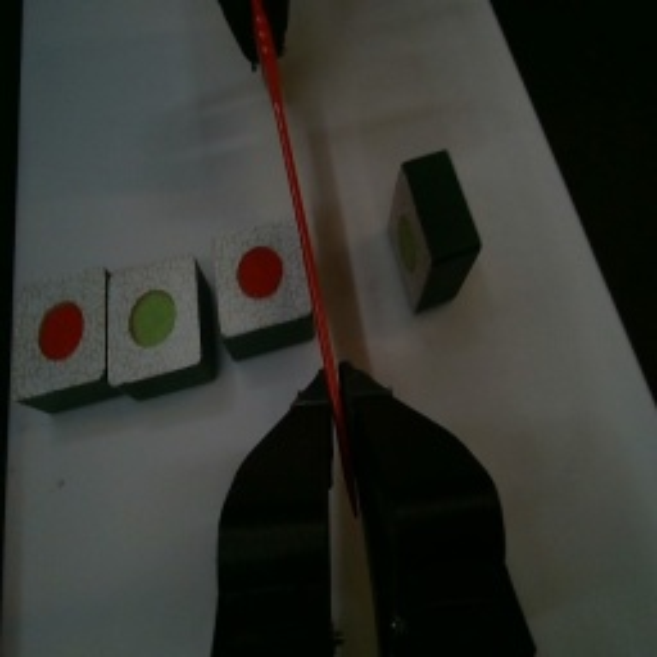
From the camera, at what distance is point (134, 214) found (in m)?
0.191

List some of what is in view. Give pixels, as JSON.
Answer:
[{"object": "red toy knife", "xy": [296, 204]}]

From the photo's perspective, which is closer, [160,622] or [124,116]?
[160,622]

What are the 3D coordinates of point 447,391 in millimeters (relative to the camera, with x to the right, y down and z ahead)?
(51, 18, 170)

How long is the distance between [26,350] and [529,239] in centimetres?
22.0

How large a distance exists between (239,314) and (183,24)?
0.147 meters

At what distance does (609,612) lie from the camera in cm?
15.0

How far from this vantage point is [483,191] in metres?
0.192

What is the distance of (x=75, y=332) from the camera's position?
0.511 ft

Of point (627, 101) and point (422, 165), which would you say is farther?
point (627, 101)

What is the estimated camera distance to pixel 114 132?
0.202m

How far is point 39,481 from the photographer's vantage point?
6.44 inches

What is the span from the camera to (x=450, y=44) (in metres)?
0.212

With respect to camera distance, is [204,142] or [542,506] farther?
[204,142]

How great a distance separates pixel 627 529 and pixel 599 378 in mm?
47

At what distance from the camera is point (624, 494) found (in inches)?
6.31

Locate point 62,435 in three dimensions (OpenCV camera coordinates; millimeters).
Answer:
(-114, 32, 167)

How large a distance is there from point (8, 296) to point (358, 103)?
7.23 inches
